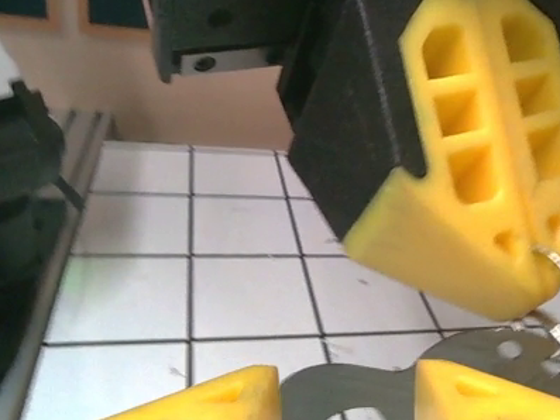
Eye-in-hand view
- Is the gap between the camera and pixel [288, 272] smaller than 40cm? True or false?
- False.
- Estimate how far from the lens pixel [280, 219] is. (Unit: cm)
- 56.6cm.
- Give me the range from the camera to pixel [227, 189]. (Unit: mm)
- 602mm.
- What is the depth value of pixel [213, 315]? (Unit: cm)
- 44.5cm.
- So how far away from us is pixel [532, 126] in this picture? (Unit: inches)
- 4.1in.
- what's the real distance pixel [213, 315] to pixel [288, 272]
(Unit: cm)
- 8.3cm.
